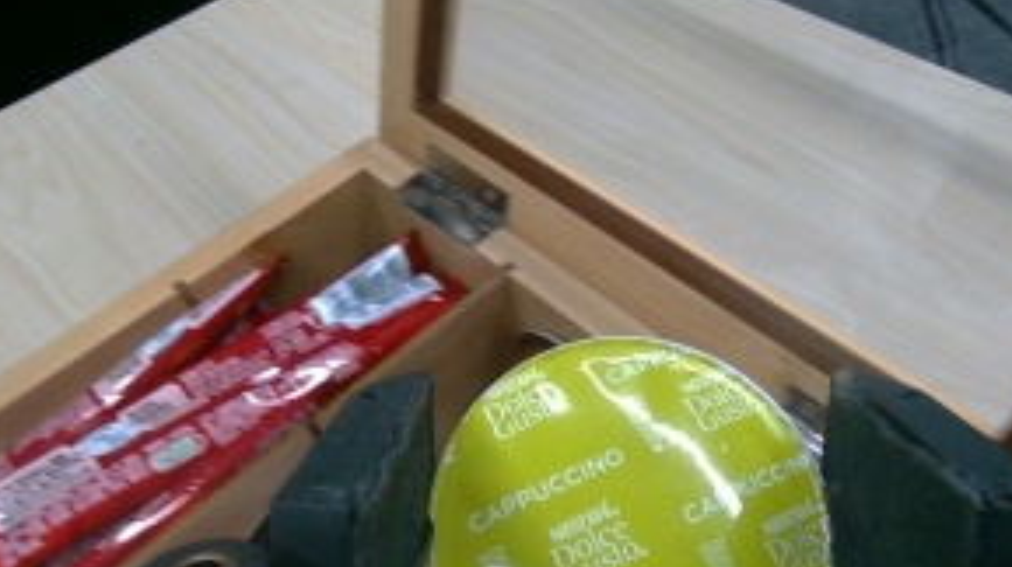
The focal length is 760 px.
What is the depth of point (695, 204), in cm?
33.1
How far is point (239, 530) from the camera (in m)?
0.19
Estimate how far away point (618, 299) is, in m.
0.21
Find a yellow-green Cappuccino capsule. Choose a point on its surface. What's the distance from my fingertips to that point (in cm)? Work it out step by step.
Where the fingertips would meet: pixel (622, 418), depth ≈ 11.2 cm
Yellow-green Cappuccino capsule: pixel (628, 537), depth ≈ 8.4 cm
Ahead = object depth - fingertip depth = 8.4 - 11.2 = -2.8 cm
Right of the fingertips ≈ -0.1 cm
Down from the fingertips ≈ 1.2 cm
Straight-line distance = √(ahead² + right² + down²) = √((-2.8)² + (-0.1)² + 1.2²) = 3.0 cm
